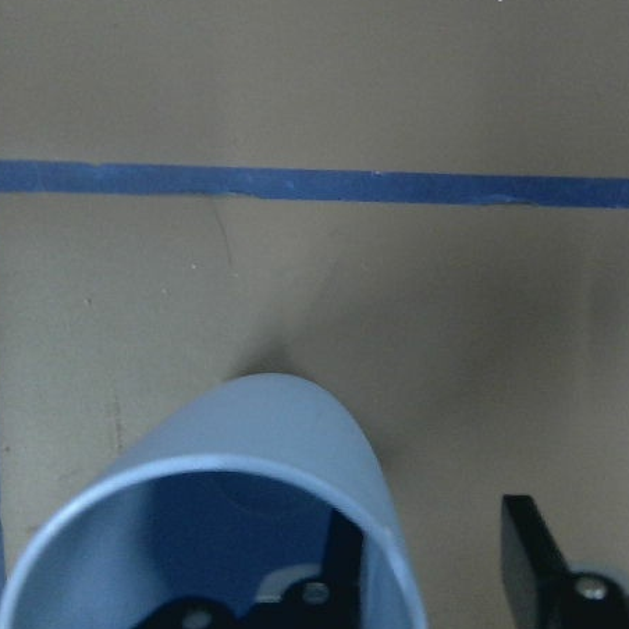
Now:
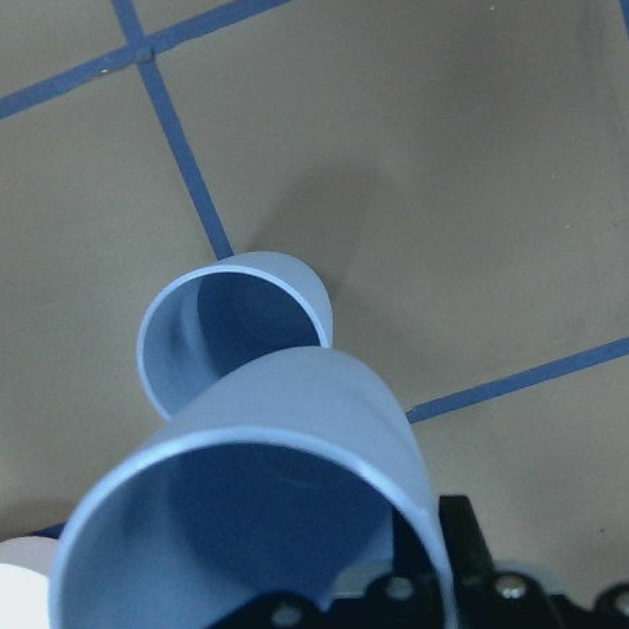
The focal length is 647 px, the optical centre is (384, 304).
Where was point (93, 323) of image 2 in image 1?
out of view
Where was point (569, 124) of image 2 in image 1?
out of view
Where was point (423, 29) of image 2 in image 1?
out of view
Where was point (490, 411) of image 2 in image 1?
out of view
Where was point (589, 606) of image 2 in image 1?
on the gripper
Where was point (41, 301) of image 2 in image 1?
out of view
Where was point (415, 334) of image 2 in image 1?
out of view
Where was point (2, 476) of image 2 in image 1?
out of view
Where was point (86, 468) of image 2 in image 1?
out of view
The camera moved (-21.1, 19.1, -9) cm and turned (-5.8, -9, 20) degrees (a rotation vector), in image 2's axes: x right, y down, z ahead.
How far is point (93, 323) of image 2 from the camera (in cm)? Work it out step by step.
In image 1: out of view, so can't triangulate
Depth: about 36.8 cm
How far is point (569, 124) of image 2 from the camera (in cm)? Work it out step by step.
In image 1: out of view, so can't triangulate
Depth: about 33.6 cm
